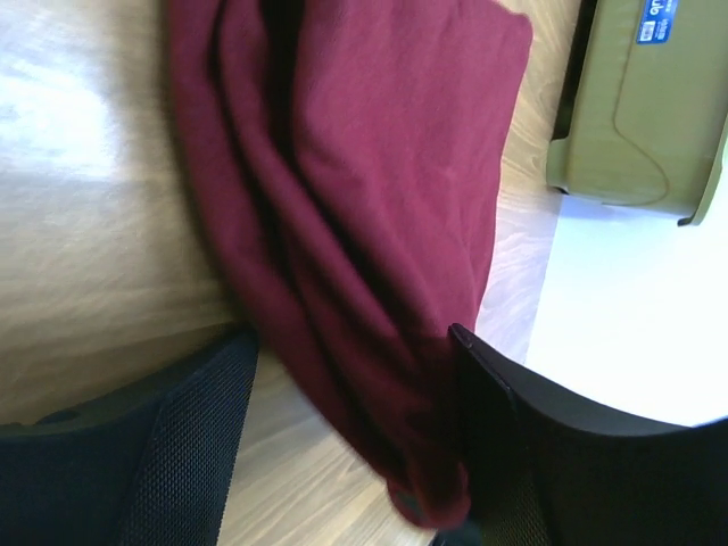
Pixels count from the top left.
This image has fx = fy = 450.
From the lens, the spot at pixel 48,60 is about 86 millimetres away.
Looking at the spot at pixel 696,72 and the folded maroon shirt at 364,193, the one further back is the spot at pixel 696,72.
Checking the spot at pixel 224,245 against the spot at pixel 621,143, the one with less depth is the spot at pixel 224,245.
